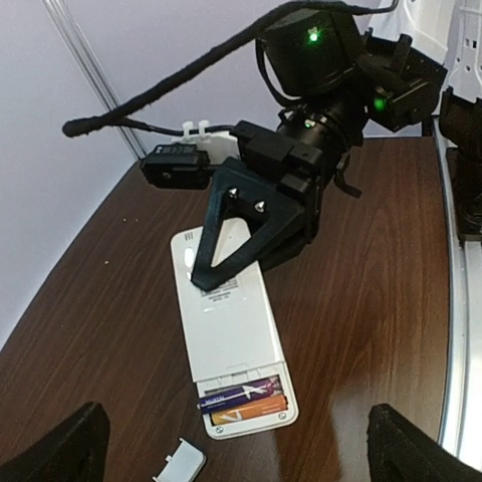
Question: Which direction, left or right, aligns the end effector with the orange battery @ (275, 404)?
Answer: right

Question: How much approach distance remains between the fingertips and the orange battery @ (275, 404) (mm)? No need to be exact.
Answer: 60 millimetres

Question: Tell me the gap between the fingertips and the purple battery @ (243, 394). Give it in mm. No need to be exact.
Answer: 88 millimetres

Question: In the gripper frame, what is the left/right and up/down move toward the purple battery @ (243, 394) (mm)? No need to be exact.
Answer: 4 millimetres to the right, then 59 millimetres down

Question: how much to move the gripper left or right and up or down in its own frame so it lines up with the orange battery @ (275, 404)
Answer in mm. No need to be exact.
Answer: 21 millimetres to the right, then 61 millimetres down

